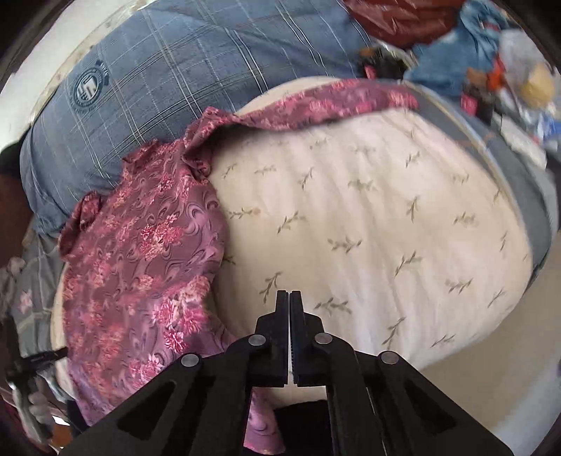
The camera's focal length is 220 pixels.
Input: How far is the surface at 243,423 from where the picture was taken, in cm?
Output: ~4.3 cm
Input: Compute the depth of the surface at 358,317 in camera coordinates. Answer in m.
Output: ~0.134 m
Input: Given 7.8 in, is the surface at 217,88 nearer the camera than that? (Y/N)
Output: N
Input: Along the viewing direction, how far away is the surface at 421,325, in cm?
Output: ~12.0 cm
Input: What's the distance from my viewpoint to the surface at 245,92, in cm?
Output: ~36.2 cm
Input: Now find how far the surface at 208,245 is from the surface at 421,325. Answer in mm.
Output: ~183 mm
